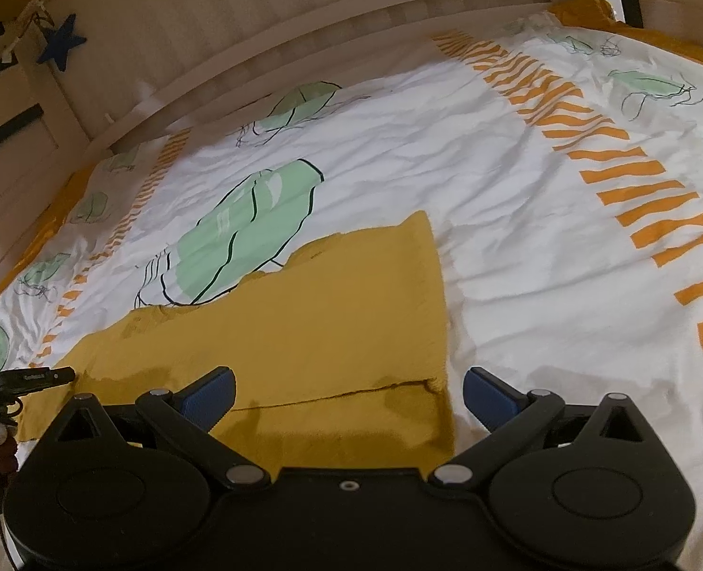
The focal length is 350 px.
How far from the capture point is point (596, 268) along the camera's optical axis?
17.2cm

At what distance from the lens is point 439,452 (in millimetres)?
137

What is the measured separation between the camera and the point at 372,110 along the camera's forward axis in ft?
1.603

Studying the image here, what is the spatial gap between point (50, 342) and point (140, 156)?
68.4 centimetres

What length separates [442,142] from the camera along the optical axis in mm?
348

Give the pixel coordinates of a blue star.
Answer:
[60,40]

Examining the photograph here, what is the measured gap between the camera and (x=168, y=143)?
0.882 meters

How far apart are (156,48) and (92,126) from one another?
41.3cm

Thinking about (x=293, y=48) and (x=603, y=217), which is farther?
(x=293, y=48)

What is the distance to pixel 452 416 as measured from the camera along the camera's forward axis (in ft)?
0.488

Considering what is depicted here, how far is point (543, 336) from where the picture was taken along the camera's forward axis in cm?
16.1

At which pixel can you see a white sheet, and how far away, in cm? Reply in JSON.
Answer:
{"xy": [513, 225], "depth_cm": 22.6}

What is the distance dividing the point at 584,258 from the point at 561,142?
0.508 ft

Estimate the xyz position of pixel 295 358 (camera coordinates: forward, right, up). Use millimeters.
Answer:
(208, -34, -44)

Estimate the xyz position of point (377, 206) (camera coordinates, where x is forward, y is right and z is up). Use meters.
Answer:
(0.304, 0.023, 0.069)

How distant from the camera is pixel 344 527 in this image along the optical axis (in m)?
0.045

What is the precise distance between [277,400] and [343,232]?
6.17 inches

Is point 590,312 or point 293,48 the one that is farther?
point 293,48

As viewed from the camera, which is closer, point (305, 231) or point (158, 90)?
point (305, 231)
